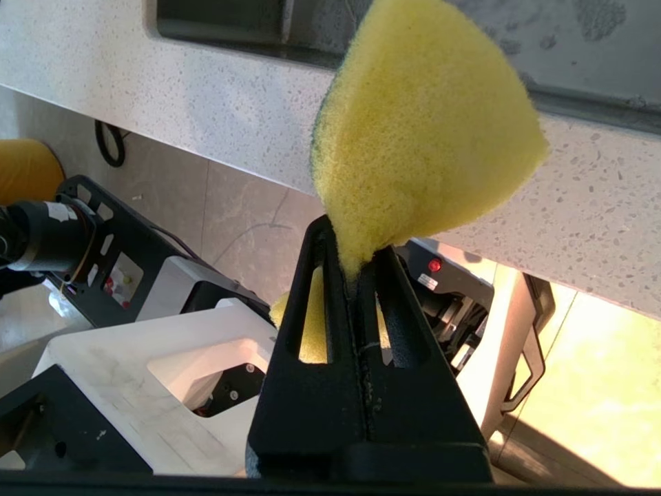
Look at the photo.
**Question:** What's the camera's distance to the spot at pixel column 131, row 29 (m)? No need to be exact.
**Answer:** 0.45 meters

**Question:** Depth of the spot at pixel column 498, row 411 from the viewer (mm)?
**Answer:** 1022 millimeters

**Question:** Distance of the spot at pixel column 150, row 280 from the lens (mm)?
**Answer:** 525 millimeters

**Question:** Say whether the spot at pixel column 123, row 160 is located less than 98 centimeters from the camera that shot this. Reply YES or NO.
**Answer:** NO

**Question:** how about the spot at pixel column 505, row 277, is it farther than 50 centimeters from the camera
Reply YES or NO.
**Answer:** YES

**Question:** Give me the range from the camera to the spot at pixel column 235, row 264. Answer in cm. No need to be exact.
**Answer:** 165 centimeters

